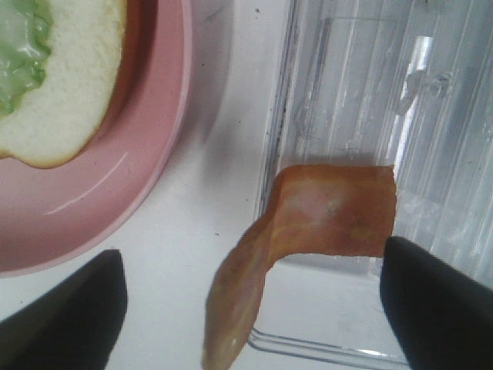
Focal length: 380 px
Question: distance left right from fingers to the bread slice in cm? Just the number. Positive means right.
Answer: -7.2

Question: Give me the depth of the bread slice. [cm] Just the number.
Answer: 15.0

